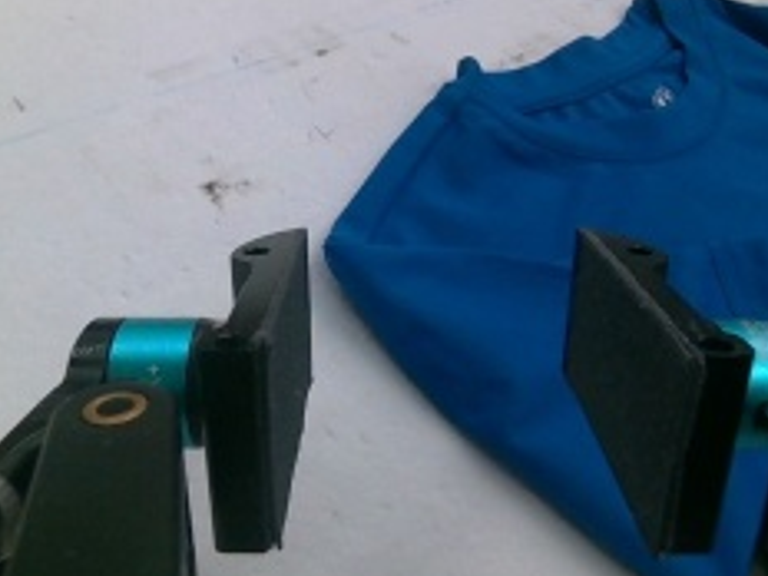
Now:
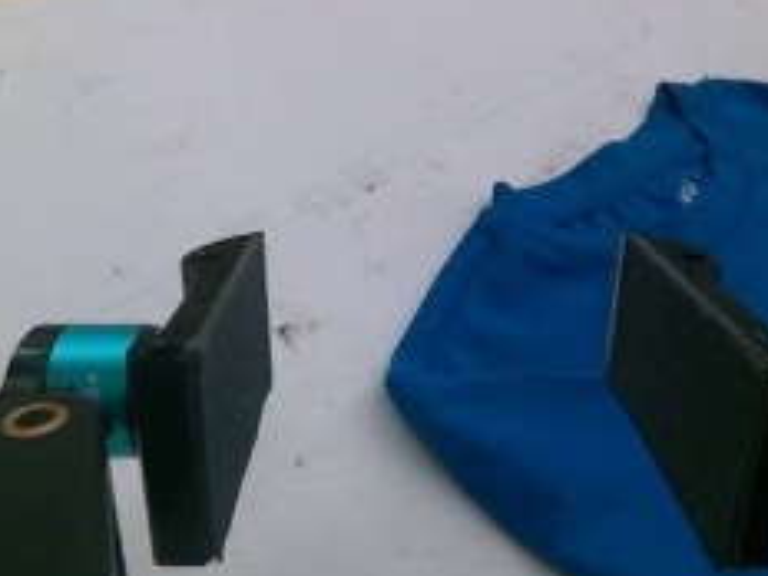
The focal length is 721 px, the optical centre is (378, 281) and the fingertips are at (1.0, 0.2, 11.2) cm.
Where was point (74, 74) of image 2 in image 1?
out of view
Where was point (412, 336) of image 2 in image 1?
[357, 205]
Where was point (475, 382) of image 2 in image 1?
[424, 255]
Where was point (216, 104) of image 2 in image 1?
out of view
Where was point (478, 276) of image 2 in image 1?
[434, 153]
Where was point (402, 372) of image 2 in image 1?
[344, 241]
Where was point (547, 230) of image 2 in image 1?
[513, 114]
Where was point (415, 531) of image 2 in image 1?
[346, 410]
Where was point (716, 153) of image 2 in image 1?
[693, 64]
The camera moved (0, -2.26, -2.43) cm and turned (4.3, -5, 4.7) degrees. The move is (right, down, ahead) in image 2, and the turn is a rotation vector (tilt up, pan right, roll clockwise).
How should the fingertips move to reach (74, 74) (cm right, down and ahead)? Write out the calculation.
In image 1: out of view, so can't triangulate
Depth by eye ≈ 30.0 cm
Right of the camera = (x − centre x) × depth ÷ focal length = (74 − 378) × 30.0 ÷ 721 = -12.6 cm
Down from the camera = (y − centre y) × depth ÷ focal length = (74 − 281) × 30.0 ÷ 721 = -8.6 cm
From the fingertips = (right, down, depth) − fingertips = (-12.6, -8.6, 30.0) − (1.0, 0.2, 11.2) = (-13.6, -8.8, 18.8) cm
Between the fingers? no
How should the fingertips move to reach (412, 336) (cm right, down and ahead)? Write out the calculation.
In image 1: (357, 205)
Lens distortion: small
Without the rotation = (357, 205) rotated by (-4.3, 5, -4.7) degrees = (416, 259)
Disparity in y = 259 − 336 = -77 px
Pixels from centre = 259 − 281 = -22 px
Depth = (focal length × move down − pixels from centre × move ahead) ÷ disparity = (721 × (-2.26) − (-22) × (-2.43)) ÷ (-77) = (-1629.46 − 53.46) ÷ (-77) = -1682.92 ÷ (-77) = 21.9 cm
Right of the camera = (x − centre x) × depth ÷ focal length = (412 − 378) × 21.9 ÷ 721 = 1.0 cm
Down from the camera = (y − centre y) × depth ÷ focal length = (336 − 281) × 21.9 ÷ 721 = 1.7 cm
From the fingertips = (right, down, depth) − fingertips = (1.0, 1.7, 21.9) − (1.0, 0.2, 11.2) = (0.0, 1.5, 10.7) cm
Between the fingers? no
